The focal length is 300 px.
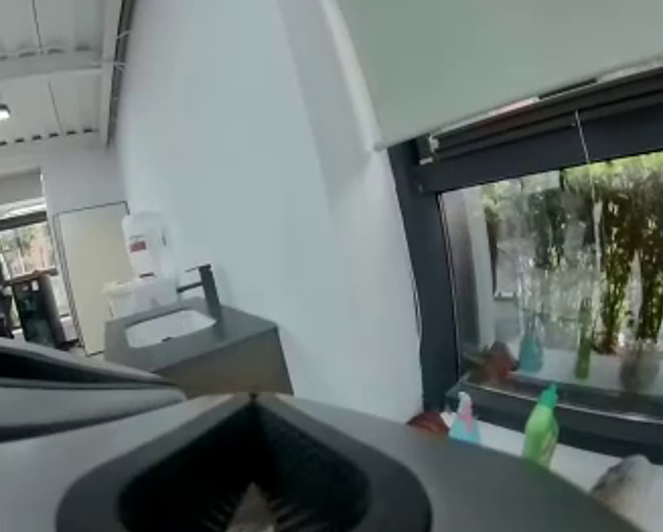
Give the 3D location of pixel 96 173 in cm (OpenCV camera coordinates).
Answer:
(-297.9, -120.2, 306.4)

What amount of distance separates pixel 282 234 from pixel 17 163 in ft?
14.300

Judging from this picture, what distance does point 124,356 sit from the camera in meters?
0.736

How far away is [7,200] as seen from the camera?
2521 millimetres

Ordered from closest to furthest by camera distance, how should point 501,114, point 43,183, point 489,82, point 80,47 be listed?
point 489,82 → point 501,114 → point 80,47 → point 43,183

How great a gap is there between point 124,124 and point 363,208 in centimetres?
280.7

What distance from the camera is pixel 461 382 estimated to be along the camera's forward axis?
0.851m

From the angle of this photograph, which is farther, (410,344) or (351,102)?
(410,344)

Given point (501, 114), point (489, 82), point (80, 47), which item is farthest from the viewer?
point (80, 47)

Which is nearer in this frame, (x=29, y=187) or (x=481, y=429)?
(x=481, y=429)

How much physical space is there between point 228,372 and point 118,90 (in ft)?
10.212

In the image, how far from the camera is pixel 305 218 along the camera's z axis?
0.655 meters

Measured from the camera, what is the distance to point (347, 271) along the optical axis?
2.058 feet

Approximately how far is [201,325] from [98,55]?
2.631 metres

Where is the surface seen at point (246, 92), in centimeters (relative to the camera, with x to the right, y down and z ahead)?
(-20.1, -44.7, 69.1)

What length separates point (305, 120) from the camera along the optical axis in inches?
22.56

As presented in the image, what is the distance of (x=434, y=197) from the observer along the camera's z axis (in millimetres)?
779

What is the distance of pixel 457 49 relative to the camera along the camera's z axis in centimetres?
48.4

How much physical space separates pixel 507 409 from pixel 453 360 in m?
0.196

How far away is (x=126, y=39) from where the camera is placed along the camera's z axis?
1664mm

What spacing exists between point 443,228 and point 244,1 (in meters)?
0.768

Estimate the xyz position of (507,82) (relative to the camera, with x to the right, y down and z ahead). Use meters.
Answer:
(0.306, -0.291, 0.448)

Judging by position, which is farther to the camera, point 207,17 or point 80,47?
point 80,47
